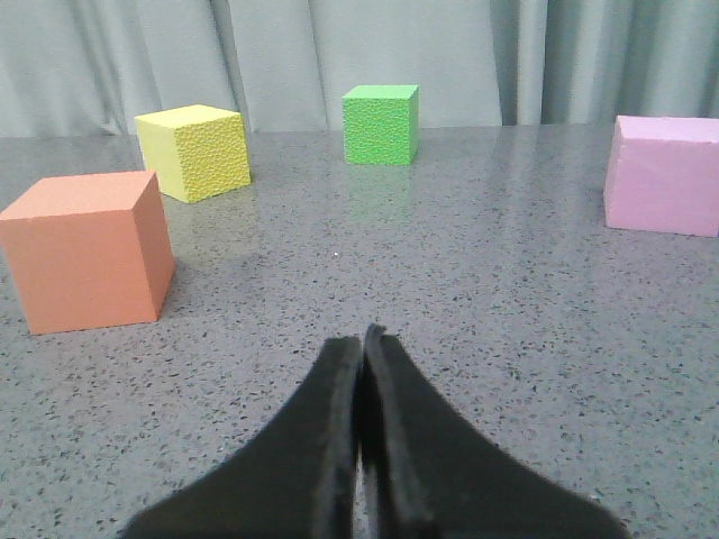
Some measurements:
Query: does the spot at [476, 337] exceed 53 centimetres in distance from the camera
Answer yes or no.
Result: No.
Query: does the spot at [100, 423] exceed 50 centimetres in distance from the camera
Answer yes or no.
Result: No.
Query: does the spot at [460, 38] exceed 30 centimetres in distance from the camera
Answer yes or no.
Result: Yes.
